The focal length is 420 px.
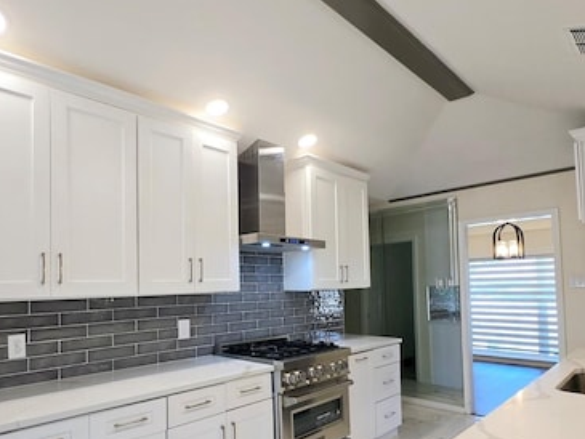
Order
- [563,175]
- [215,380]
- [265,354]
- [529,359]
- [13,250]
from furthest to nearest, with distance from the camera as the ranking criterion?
[529,359] → [563,175] → [265,354] → [215,380] → [13,250]

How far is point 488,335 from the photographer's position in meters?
7.67

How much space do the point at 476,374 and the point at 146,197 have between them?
6109 millimetres

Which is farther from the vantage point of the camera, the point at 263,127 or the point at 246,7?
the point at 263,127

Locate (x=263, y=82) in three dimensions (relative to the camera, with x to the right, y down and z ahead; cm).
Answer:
(-20, -87, 286)

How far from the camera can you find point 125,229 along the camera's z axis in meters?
2.31

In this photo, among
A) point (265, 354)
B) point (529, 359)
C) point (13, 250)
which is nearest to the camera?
point (13, 250)

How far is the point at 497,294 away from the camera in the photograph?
25.0 ft

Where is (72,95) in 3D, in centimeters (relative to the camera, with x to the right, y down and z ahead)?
(-114, -62, 219)

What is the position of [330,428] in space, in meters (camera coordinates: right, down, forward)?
(0.28, 1.54, 2.95)

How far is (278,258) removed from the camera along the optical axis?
376 centimetres

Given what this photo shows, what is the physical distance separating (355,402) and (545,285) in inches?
207

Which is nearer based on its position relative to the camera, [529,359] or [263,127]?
[263,127]

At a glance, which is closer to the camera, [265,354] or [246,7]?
[246,7]

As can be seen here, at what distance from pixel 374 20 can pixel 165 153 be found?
142 centimetres

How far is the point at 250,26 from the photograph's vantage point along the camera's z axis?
2482 mm

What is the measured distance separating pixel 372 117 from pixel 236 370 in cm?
233

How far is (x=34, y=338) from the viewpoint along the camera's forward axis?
2.11 metres

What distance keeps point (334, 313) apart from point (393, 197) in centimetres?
176

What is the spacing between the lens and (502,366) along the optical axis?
7168 millimetres

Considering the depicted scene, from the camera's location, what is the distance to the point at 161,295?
261 cm

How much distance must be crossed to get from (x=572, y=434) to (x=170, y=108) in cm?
250

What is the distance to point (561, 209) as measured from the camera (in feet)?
13.7
